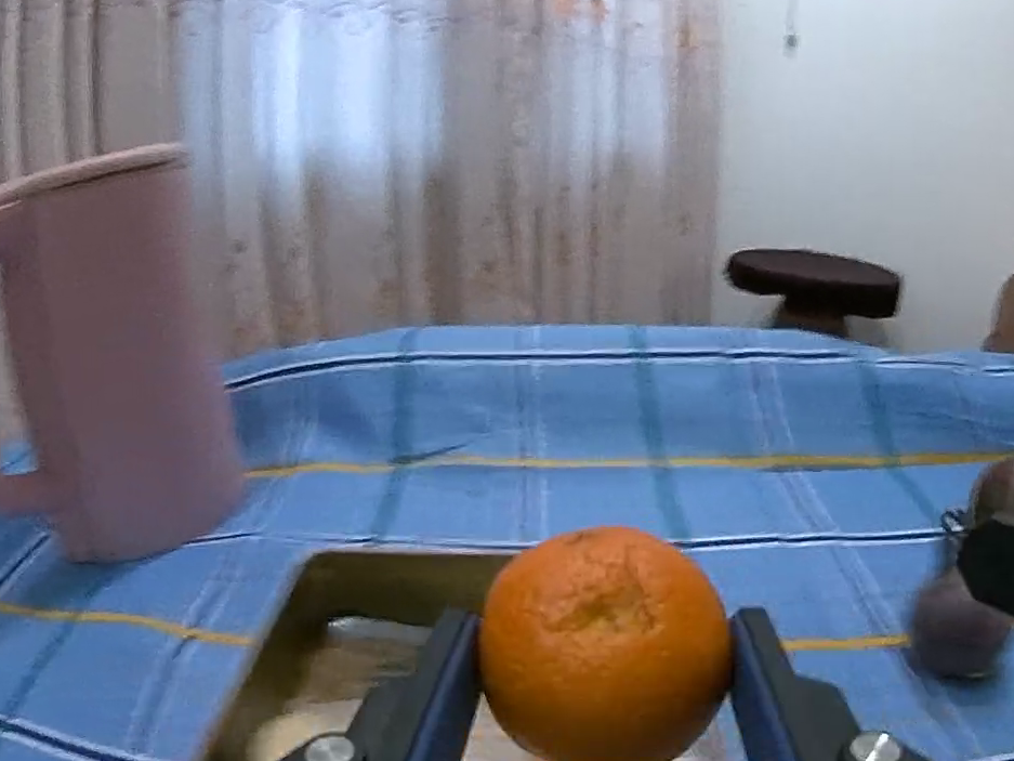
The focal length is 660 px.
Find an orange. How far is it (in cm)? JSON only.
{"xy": [601, 638], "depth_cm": 10.2}
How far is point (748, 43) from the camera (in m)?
2.184
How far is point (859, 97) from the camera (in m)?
2.112
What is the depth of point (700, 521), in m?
0.350
